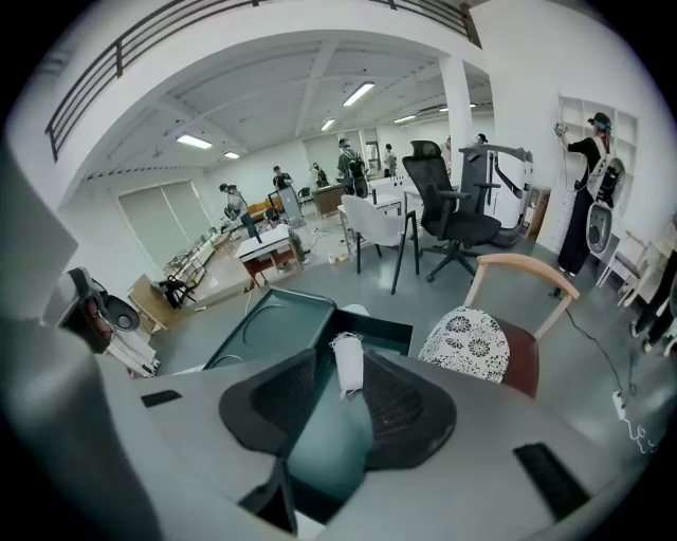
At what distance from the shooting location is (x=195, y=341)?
4.278 feet

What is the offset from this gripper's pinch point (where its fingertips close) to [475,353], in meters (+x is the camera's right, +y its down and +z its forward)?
(0.473, 0.222, 0.309)

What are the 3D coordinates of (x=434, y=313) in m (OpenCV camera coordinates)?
(0.694, 0.294, 1.053)

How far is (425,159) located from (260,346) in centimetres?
162.0

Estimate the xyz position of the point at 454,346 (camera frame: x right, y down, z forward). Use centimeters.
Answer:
(40.6, 25.7, 46.5)

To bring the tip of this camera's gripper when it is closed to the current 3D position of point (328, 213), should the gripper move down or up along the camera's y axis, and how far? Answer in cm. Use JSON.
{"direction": "up", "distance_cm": 169.9}

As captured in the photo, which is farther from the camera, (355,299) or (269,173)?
(269,173)

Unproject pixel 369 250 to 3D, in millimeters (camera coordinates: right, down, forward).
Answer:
(359, -258, 1843)

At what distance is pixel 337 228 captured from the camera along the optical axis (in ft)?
11.00

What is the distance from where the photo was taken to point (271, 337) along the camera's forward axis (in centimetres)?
20.8

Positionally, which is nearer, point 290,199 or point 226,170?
point 290,199

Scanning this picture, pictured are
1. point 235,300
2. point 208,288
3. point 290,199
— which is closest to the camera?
point 235,300

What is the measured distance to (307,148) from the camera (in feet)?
15.56

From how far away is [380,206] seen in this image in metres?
1.69

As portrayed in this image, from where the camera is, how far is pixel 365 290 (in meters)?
1.39

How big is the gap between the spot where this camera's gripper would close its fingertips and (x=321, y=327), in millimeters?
105

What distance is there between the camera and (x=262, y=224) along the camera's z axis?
5.21 m

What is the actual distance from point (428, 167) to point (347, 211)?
83.7 cm

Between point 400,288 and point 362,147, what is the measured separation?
6.21 meters

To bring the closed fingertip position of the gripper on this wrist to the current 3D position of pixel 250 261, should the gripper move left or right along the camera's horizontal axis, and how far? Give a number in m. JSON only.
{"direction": "left", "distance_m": 1.045}

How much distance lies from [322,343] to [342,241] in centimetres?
266.7

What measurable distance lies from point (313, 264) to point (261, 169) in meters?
4.78

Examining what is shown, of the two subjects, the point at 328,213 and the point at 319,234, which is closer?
the point at 319,234

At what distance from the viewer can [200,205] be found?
422.1 centimetres

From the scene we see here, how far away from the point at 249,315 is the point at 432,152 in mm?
1675

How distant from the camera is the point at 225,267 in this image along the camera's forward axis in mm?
3231

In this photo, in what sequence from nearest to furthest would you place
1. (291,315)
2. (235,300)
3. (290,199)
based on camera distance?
1. (291,315)
2. (235,300)
3. (290,199)
